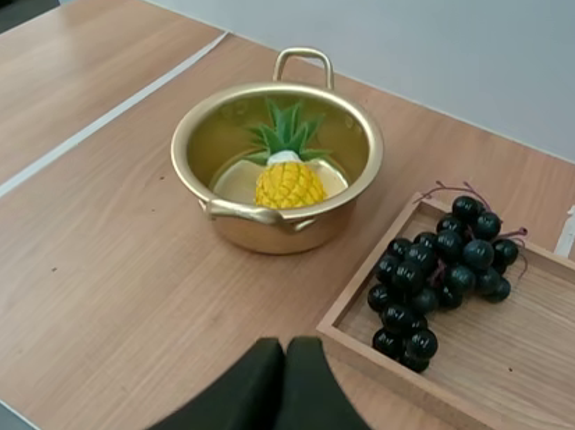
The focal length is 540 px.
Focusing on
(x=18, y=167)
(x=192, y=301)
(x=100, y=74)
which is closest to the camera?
(x=192, y=301)

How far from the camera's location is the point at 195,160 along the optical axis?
0.454 metres

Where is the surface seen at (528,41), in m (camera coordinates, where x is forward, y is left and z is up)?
(0.463, -0.216, 0.157)

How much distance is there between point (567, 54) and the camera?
17.71 inches

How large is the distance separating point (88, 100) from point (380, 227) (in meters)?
0.340

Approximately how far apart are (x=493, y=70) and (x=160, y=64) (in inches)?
14.43

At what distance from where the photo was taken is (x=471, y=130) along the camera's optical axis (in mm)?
547

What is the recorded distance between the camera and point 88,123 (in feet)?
1.848

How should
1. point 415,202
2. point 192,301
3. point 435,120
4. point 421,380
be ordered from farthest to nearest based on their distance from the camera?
point 435,120 → point 415,202 → point 192,301 → point 421,380

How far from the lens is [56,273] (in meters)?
0.438

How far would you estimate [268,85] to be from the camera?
1.581ft

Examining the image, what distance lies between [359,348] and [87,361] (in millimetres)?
188

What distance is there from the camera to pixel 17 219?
478mm

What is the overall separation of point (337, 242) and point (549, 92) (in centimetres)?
24.7

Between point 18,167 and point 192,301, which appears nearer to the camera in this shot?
point 192,301

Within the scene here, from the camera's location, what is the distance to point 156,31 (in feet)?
2.235

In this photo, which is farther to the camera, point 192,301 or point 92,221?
point 92,221

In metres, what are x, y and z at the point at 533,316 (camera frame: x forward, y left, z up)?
(0.386, -0.185, -0.076)

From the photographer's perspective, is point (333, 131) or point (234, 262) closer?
point (234, 262)

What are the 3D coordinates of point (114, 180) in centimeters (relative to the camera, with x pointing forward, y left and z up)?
(50.7, 15.4, 3.2)

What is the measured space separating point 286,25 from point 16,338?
16.51 inches

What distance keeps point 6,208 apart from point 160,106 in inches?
7.02

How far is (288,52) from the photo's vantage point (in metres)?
0.486
